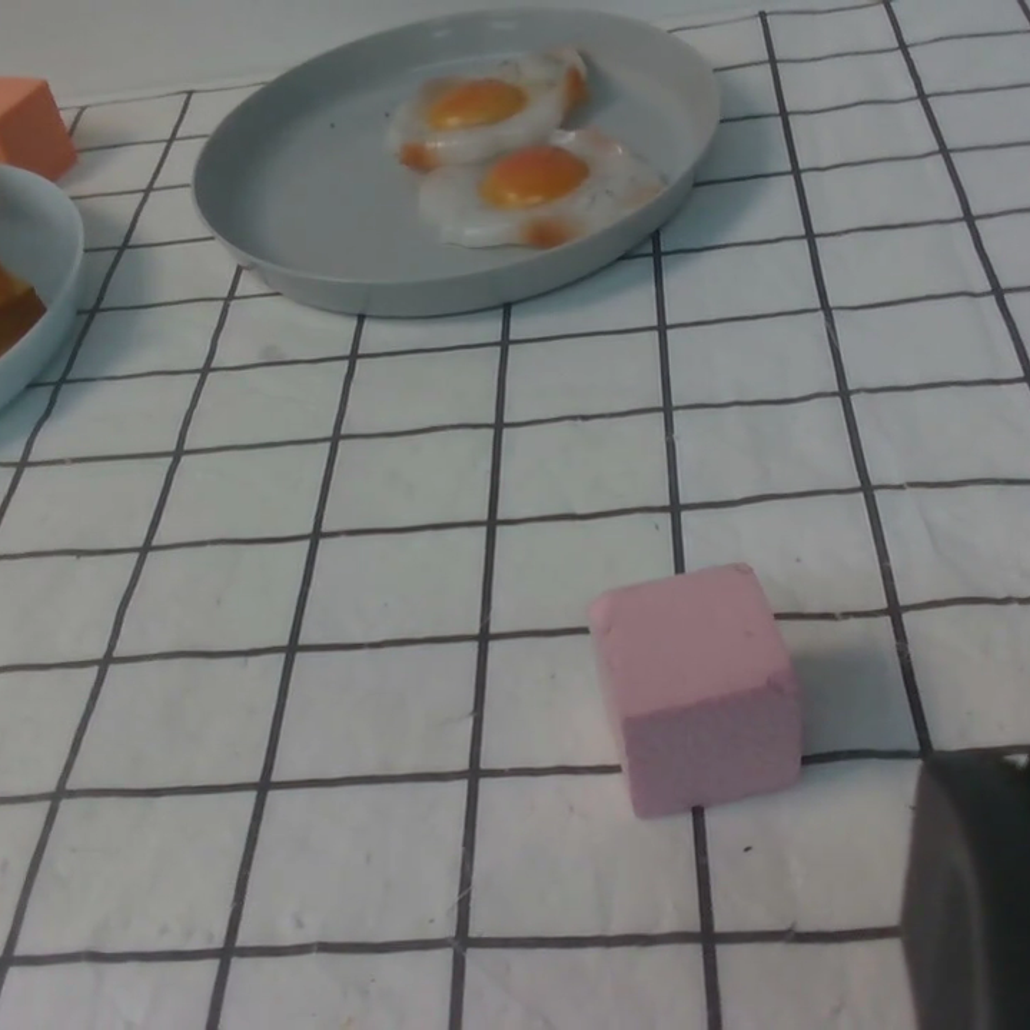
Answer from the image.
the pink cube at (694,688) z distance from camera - 24.7 cm.
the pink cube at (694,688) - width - 3.6 cm.
